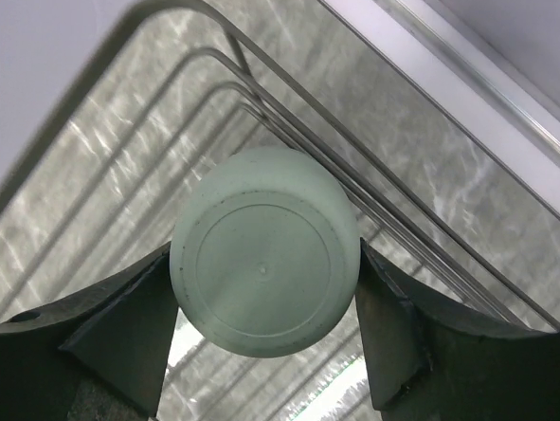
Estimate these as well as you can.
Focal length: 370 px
How far do you reckon the spot at [508, 108] is from the spot at [266, 16]? Report lengths in cm.
15.7
How far do you reckon the spot at [442, 35] is from the spot at [154, 419]? Report lengths in cm.
32.1
How far do you reckon the spot at [158, 376] is from the spot at [161, 206]? Report lengths in cm.
14.5
Given 10 centimetres, is the spot at [161, 206] nearer the camera than that? Answer yes or no.
no
I'd like the distance from the camera to the spot at [154, 419]. Report lengths in cm.
26.5
Camera-wise, the spot at [508, 108] or the spot at [158, 376], which is closer?
spot at [158, 376]
Depth to the spot at [442, 35], please. Report lengths in cm.
22.4
